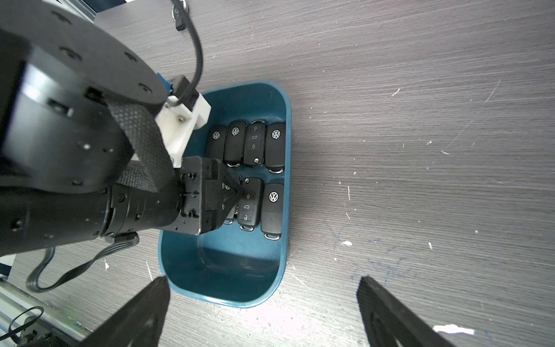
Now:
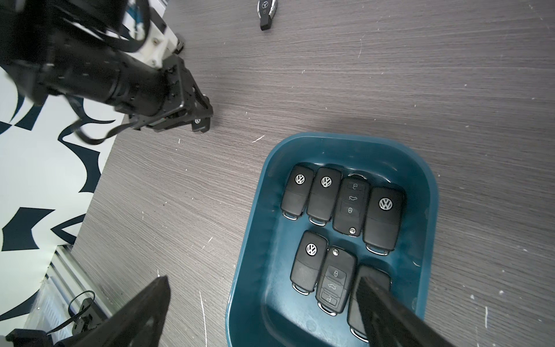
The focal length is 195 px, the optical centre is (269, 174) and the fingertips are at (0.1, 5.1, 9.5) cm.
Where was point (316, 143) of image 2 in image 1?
[222, 101]
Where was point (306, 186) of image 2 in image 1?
[222, 139]
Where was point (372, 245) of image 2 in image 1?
[271, 167]
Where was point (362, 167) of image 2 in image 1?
[260, 115]
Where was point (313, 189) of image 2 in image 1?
[227, 140]
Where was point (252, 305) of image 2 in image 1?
[188, 250]
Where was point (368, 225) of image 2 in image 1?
[267, 153]
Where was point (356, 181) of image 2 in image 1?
[256, 124]
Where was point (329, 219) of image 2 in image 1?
[241, 159]
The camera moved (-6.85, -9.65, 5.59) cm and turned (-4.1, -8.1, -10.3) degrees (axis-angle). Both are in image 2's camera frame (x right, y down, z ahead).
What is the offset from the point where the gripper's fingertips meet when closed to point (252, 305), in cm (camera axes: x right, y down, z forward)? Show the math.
Same point in image 1: (188, 250)
Lens distortion: small
With the camera's turn undone = (188, 250) rotated by (4.1, 8.1, 10.3) degrees = (210, 219)
Disparity in y = 219 - 305 = -86 px
Pixels from centre = 219 - 174 = 45 px
Depth = (focal length * move down - pixels from centre * move ahead) / disparity = (195 * (-9.65) - 45 * 5.59) / (-86) = (-1881.75 - 251.55) / (-86) = -2133.3 / (-86) = 24.8 cm
Right of the camera: about -2.2 cm
Down from the camera: about 15.6 cm
From the fingertips = (right, down, depth) - fingertips = (-2.2, 15.6, 24.8) - (0.1, 5.1, 9.5) = (-2.3, 10.5, 15.3) cm
Between the fingers? no
